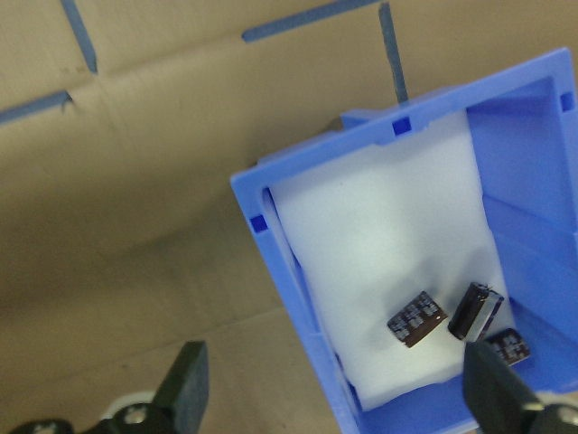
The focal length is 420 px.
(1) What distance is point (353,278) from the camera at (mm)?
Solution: 421 millimeters
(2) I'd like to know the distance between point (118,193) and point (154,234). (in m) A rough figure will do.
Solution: 0.05 meters
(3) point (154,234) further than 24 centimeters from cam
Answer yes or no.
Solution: yes
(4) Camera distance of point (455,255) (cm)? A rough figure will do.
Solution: 42 centimeters
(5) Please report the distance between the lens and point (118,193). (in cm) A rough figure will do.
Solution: 39 centimeters
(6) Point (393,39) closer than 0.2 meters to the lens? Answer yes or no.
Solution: no
